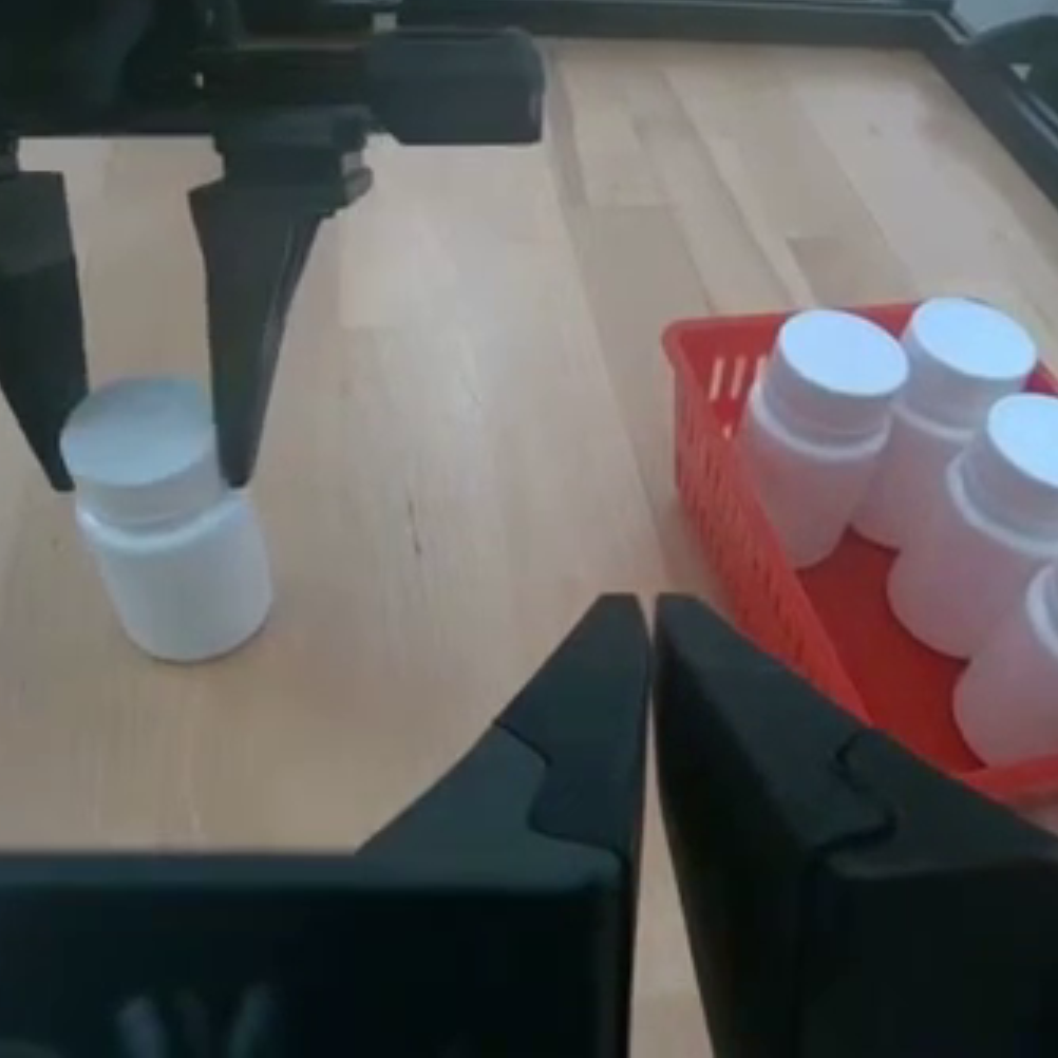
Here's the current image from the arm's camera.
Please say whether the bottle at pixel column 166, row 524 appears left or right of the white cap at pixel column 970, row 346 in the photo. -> left
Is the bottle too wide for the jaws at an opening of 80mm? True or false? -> False.
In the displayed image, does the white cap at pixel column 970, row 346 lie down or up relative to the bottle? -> up
